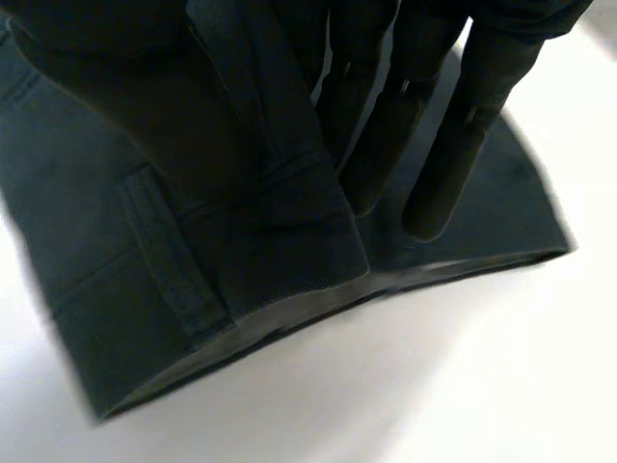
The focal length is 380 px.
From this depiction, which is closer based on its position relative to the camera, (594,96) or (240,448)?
(240,448)

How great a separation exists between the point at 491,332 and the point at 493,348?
0.014 m

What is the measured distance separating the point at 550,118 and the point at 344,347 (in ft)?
1.190

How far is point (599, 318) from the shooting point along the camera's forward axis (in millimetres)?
358

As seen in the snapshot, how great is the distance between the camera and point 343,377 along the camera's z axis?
29.5cm

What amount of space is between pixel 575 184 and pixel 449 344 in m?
0.238

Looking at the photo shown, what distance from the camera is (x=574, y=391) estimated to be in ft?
1.082

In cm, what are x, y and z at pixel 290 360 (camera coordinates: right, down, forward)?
(-1.1, 10.1, 29.1)

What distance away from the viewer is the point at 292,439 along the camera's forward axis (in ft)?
0.899

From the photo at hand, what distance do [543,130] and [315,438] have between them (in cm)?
39.9

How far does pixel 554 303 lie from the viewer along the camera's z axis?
1.157 feet

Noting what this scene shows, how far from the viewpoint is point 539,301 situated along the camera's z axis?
1.148 ft

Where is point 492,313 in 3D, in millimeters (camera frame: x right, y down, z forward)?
(167, 76, 336)

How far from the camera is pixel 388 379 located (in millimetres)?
301

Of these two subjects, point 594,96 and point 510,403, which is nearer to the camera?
point 510,403

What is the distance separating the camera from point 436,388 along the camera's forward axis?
1.004ft

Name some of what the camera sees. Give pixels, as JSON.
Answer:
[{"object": "shorts", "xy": [146, 290]}]
